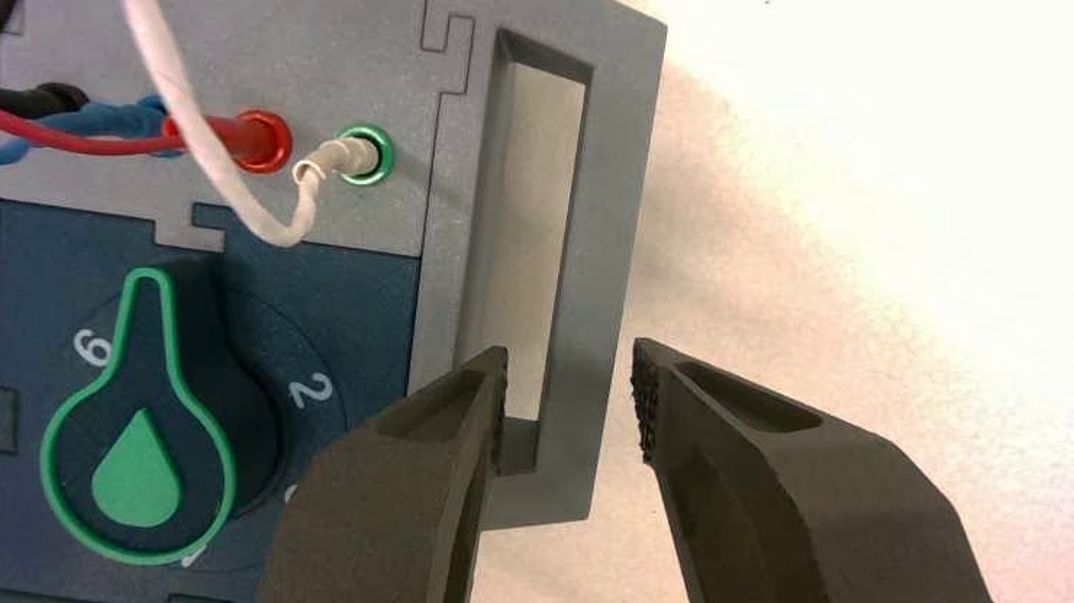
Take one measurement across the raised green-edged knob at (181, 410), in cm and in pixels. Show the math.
Physical size ≈ 5.1 cm
Opposite edges: (105, 554), (224, 329)
Apparent size = √((224 − 105)² + (554 − 329)²) = 255 px
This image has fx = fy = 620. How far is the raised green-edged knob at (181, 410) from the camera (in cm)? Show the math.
Depth = focal length × physical size / apparent size = 620 × 5.1 / 255 = 12.4 cm
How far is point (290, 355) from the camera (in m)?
0.14
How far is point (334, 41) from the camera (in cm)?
13.2
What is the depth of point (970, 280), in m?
0.23
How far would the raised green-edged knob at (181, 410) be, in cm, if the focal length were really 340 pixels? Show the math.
Depth = focal length × physical size / apparent size = 340 × 5.1 / 255 = 6.8 cm
